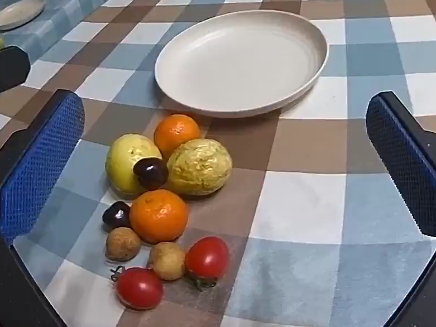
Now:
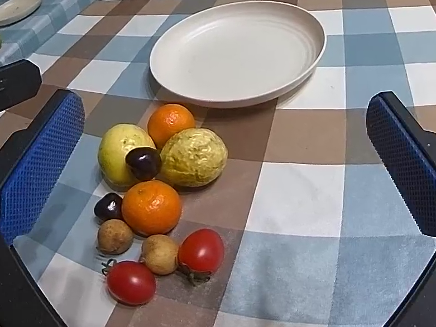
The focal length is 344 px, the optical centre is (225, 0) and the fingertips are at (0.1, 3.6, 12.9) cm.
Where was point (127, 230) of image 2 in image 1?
[134, 238]
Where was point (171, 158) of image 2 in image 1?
[178, 168]
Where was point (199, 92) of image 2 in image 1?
[203, 102]
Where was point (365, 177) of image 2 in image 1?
[365, 186]
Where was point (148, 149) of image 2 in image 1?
[155, 159]
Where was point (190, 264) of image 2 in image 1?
[196, 270]
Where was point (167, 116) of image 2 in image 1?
[173, 127]
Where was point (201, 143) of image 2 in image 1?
[207, 154]
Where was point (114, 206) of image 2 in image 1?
[122, 214]
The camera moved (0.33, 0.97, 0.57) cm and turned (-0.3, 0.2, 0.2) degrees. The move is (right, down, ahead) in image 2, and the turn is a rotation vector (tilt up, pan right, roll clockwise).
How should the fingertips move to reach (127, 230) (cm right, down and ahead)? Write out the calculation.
Match in image 1: (134, 238)
Lens distortion: too large to triangulate
Depth by eye ≈ 19.1 cm
Right of the camera ≈ -6.8 cm
Down from the camera ≈ 15.9 cm
Offset = (right, down, depth) − fingertips = (-6.8, 15.9, 19.1) − (0.1, 3.6, 12.9) = (-6.9, 12.3, 6.2) cm
Between the fingers? no
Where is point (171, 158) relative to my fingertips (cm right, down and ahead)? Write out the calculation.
Match in image 1: (178, 168)
Lens distortion: too large to triangulate
Depth by eye ≈ 22.7 cm
Right of the camera ≈ -3.9 cm
Down from the camera ≈ 11.4 cm
Offset = (right, down, depth) − fingertips = (-3.9, 11.4, 22.7) − (0.1, 3.6, 12.9) = (-4.0, 7.8, 9.8) cm
Between the fingers? no
